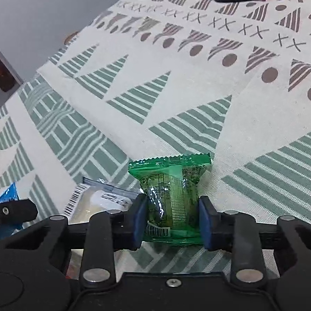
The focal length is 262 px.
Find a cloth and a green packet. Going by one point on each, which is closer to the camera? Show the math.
Cloth: pixel (289, 88), depth ≈ 20.5 cm
Green packet: pixel (172, 190), depth ≈ 13.5 cm
Depths: 13.5 < 20.5
Answer: green packet
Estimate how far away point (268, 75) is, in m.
0.22
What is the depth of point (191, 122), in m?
0.22
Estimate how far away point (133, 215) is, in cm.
10.6
